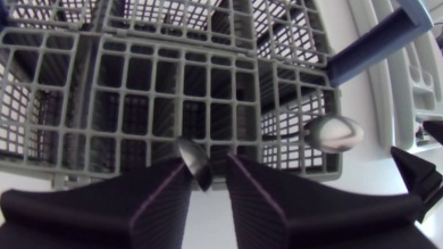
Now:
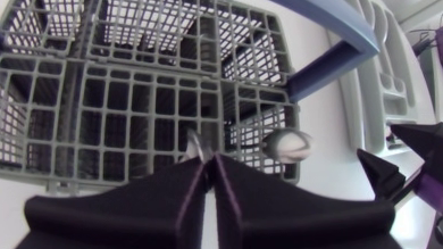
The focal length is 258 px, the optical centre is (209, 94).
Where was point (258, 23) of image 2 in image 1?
[293, 0]
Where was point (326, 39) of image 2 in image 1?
[354, 26]
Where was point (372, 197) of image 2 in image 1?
[401, 192]
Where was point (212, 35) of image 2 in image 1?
[246, 11]
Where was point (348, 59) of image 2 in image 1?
[399, 35]
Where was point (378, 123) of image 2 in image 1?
[408, 118]
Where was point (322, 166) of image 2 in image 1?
[351, 163]
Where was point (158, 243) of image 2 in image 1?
on the gripper
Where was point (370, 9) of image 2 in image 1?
out of view
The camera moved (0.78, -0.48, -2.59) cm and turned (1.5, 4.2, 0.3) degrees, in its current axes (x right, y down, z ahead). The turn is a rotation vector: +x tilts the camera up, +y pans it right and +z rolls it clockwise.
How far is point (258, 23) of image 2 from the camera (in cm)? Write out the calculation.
In image 1: (293, 0)
Lens distortion: too large to triangulate
Depth ≈ 21.3 cm
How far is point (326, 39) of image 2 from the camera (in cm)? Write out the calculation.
In image 1: (354, 26)
Lens distortion: too large to triangulate
Depth ≈ 44.1 cm
